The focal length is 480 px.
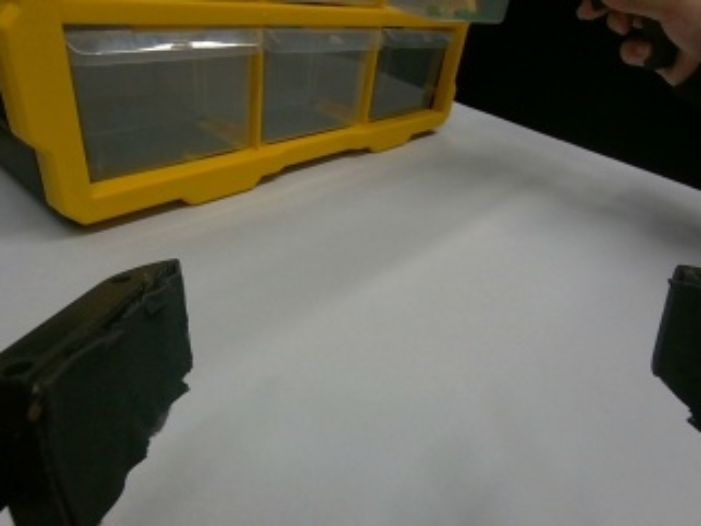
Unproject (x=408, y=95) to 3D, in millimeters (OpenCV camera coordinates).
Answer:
(58, -166, 469)

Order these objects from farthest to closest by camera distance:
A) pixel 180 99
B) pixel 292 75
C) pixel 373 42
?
pixel 373 42
pixel 292 75
pixel 180 99

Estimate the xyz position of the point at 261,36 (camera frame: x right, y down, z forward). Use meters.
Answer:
(-0.055, -0.143, 0.302)

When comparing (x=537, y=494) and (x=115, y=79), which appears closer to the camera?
(x=537, y=494)

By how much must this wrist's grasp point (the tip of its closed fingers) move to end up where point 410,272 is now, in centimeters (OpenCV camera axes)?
(2.2, -0.2, 17.9)

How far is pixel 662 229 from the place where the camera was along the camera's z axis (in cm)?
40.0

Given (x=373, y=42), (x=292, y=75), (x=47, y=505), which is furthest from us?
(x=373, y=42)

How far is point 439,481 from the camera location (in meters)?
0.181

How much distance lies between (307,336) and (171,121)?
0.533 feet

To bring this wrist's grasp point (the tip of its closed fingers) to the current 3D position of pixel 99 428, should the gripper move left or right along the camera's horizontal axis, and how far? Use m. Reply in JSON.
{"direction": "left", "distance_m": 0.051}

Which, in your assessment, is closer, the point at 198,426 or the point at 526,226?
the point at 198,426

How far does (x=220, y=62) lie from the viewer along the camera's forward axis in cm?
29.8

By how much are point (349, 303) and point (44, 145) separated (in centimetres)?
16.9

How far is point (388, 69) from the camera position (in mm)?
427

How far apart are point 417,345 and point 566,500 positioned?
0.307ft

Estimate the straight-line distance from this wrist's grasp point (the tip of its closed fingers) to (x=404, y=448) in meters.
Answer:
0.103

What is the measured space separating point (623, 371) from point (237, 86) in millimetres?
290

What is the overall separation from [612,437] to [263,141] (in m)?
0.289

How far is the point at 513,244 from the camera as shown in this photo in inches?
13.40

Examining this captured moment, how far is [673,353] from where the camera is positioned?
8.0cm

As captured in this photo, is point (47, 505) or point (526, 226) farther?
point (526, 226)

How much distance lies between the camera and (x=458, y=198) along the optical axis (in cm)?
39.3

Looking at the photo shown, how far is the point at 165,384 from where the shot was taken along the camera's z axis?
0.287 ft

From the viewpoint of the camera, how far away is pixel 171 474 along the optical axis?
169mm

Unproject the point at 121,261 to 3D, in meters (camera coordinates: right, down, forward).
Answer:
(-0.123, -0.001, 0.262)

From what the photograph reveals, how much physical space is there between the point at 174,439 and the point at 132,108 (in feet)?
0.617

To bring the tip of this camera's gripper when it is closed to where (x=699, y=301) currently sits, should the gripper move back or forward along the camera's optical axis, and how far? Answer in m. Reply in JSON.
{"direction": "back", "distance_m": 0.039}
